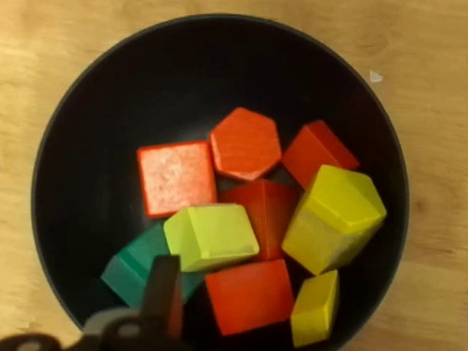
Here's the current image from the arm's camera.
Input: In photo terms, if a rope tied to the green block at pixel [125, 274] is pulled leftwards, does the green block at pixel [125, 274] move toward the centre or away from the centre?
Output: Away from the centre.
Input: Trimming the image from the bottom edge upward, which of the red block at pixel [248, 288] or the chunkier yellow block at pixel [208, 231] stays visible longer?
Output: The chunkier yellow block.
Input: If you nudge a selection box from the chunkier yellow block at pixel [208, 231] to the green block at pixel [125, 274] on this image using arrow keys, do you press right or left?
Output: Left.
